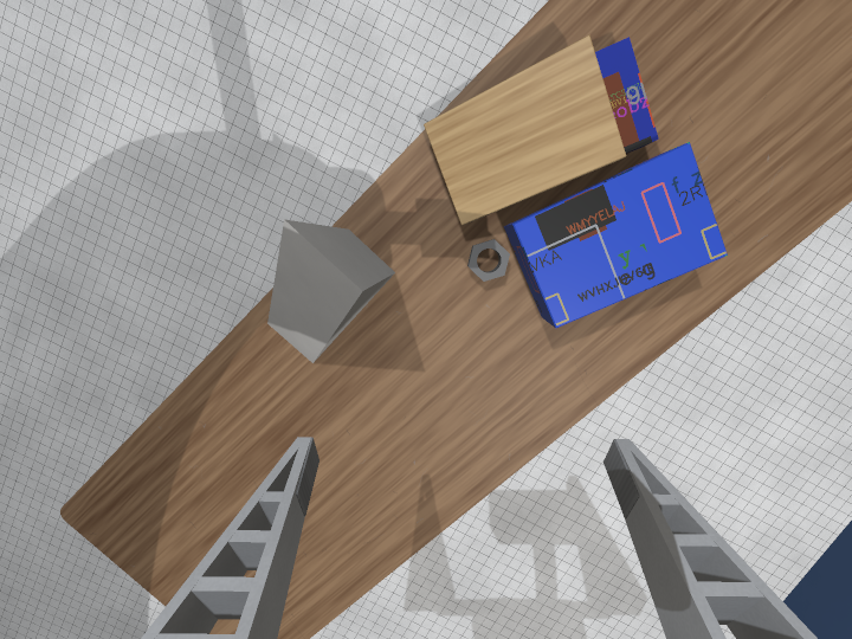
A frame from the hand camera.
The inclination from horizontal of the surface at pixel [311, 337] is 51 deg.
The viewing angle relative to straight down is 11 deg.
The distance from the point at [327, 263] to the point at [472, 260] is 12.4 cm.
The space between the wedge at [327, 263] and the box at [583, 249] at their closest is 8.4 cm.
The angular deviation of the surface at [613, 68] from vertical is 90 deg.
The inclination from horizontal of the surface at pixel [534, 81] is 15 deg.
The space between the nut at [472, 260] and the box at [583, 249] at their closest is 0.5 cm.
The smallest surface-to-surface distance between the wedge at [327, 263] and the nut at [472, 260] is 5.2 cm.
